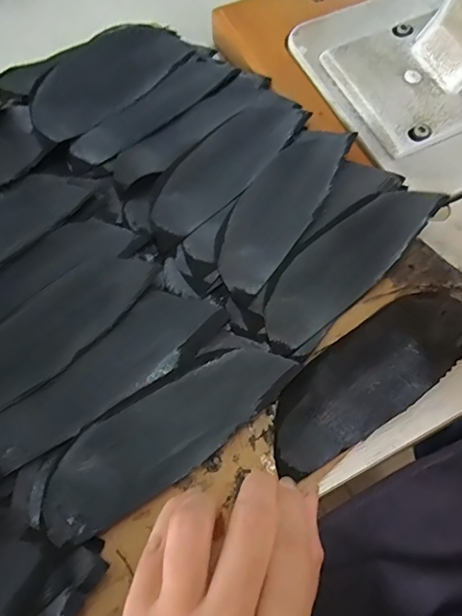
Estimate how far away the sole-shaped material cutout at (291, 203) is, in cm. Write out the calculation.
Opposite edges: (347, 134), (231, 292)
Real size ≈ 12.2 cm
Size in the image = √((347 − 231)² + (292 − 134)²) = 196 px
Focal length ≈ 480 px
Distance from the camera = focal length × real size ÷ size in the image = 480 × 12.2 ÷ 196 = 29.9 cm
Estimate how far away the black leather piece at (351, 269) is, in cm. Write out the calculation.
Opposite edges: (268, 338), (437, 194)
Real size ≈ 13.0 cm
Size in the image = √((437 − 268)² + (338 − 194)²) = 222 px
Distance from the camera = focal length × real size ÷ size in the image = 480 × 13.0 ÷ 222 = 28.1 cm
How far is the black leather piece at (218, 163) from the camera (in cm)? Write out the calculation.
Opposite edges: (158, 230), (283, 106)
Real size ≈ 11.4 cm
Size in the image = √((283 − 158)² + (230 − 106)²) = 176 px
Distance from the camera = focal length × real size ÷ size in the image = 480 × 11.4 ÷ 176 = 31.1 cm
